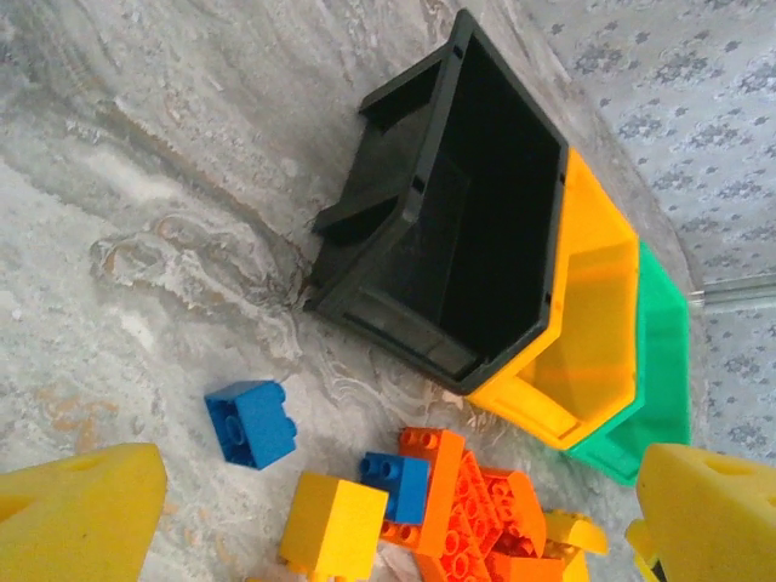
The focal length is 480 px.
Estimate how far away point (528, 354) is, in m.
0.27
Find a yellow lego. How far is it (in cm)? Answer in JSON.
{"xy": [335, 518], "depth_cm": 20.9}
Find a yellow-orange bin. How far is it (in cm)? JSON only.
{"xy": [572, 378], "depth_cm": 36.0}
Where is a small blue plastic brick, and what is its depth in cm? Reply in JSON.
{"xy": [255, 429], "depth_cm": 19.0}
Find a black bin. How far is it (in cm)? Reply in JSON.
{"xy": [434, 266], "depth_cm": 32.2}
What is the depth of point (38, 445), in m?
0.17
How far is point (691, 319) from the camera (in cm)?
73.3
